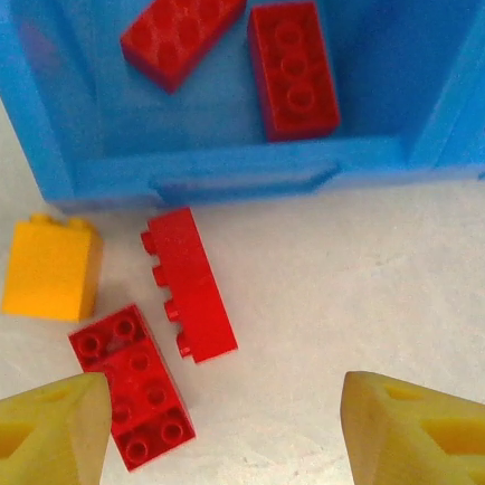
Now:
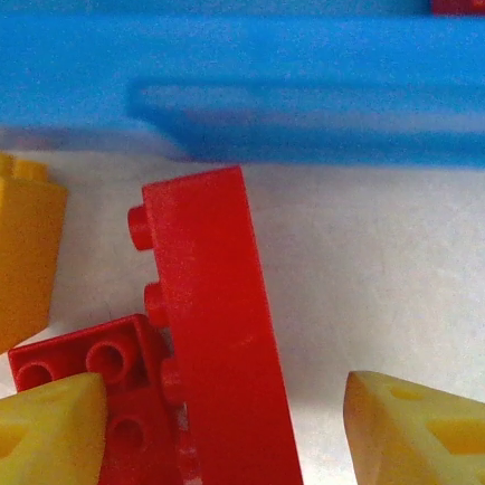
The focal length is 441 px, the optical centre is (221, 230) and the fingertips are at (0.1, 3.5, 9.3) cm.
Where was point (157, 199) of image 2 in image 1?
[155, 226]
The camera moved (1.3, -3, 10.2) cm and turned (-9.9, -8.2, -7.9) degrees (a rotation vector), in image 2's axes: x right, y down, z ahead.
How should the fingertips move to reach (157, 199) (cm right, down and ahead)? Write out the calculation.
Match in image 1: (155, 226)
Lens distortion: small
With the camera's turn undone = (155, 226) rotated by (9.9, 8.2, 7.9) degrees = (224, 145)
Parallax in x = 224 - 157 = 67 px
Pixels from centre = 224 - 221 = 3 px
Depth = (focal length * move right - pixels from centre * move ahead) / parallax = (441 * 1.3 - 3 * 10.2) / 67 = (573.3 - 30.6) / 67 = 542.7 / 67 = 8.1 cm
Right of the camera = (x - centre x) * depth / focal length = (157 - 221) * 8.1 / 441 = -1.2 cm
Down from the camera = (y - centre y) * depth / focal length = (199 - 230) * 8.1 / 441 = -0.6 cm
Offset = (right, down, depth) - fingertips = (-1.2, -0.6, 8.1) - (0.1, 3.5, 9.3) = (-1.3, -4.1, -1.2) cm
Would closing now pinch that exact spot? no
